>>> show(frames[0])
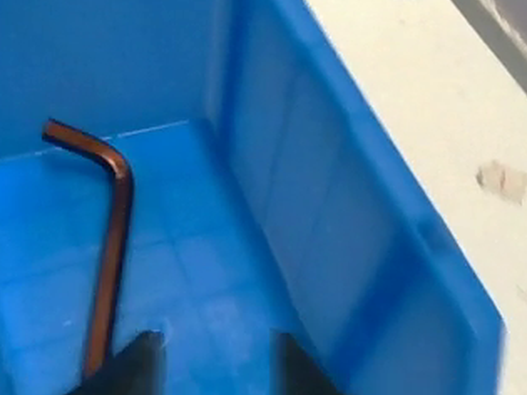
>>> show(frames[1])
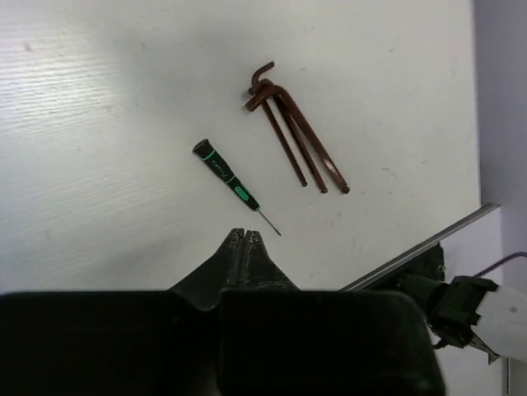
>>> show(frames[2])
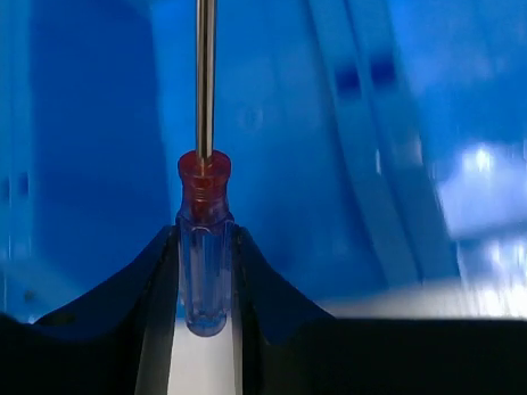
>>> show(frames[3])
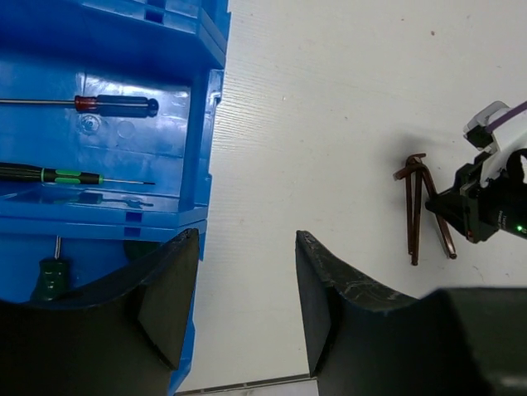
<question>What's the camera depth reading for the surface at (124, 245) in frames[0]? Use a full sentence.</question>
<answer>The distance between the camera and the surface at (124, 245) in frames[0] comes out to 29.4 cm.</answer>
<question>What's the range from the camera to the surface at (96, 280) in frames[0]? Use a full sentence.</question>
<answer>From where the picture was taken, the surface at (96, 280) in frames[0] is about 28.3 cm away.</answer>
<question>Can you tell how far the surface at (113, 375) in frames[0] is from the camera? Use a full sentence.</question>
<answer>The photo places the surface at (113, 375) in frames[0] at a depth of 11.0 cm.</answer>
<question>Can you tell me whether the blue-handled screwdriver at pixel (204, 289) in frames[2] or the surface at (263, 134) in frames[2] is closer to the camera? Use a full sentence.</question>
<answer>Looking at the blue-handled screwdriver at pixel (204, 289) in frames[2] and the surface at (263, 134) in frames[2], what sits nearer the lens is the blue-handled screwdriver at pixel (204, 289) in frames[2].</answer>
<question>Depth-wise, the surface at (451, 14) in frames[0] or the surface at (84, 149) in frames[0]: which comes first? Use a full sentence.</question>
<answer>Checking the surface at (451, 14) in frames[0] against the surface at (84, 149) in frames[0], the one with less depth is the surface at (84, 149) in frames[0].</answer>
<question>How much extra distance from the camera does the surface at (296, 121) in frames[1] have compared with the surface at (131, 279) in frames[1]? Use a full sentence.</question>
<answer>Relative to the surface at (131, 279) in frames[1], the surface at (296, 121) in frames[1] is further back by 5.3 cm.</answer>
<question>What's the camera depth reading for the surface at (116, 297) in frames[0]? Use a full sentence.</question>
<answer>The depth of the surface at (116, 297) in frames[0] is 27.8 cm.</answer>
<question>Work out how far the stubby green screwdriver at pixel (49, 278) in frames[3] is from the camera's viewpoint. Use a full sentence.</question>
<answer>As far as I can tell, the stubby green screwdriver at pixel (49, 278) in frames[3] is 28.5 cm from the camera.</answer>
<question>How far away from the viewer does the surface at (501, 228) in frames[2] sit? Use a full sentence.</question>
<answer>The estimated depth of the surface at (501, 228) in frames[2] from the camera is 21.4 cm.</answer>
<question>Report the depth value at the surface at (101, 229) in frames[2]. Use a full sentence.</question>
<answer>The surface at (101, 229) in frames[2] sits 21.8 cm from the camera.</answer>
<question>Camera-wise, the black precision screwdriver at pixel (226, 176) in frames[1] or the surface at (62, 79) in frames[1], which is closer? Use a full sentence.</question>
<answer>Of the two, the black precision screwdriver at pixel (226, 176) in frames[1] and the surface at (62, 79) in frames[1], the one nearest the camera is the surface at (62, 79) in frames[1].</answer>
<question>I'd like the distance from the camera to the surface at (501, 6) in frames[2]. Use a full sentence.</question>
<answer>The camera is separated from the surface at (501, 6) in frames[2] by 22.9 cm.</answer>
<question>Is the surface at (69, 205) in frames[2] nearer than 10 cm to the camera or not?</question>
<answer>No.</answer>
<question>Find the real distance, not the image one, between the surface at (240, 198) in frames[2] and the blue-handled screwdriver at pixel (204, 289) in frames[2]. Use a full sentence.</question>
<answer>The blue-handled screwdriver at pixel (204, 289) in frames[2] lies at a distance from the surface at (240, 198) in frames[2] of about 12.6 cm.</answer>
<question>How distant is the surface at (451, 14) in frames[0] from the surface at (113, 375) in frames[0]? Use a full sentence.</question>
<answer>The straight-line distance between the surface at (113, 375) in frames[0] and the surface at (451, 14) in frames[0] is 38.4 cm.</answer>
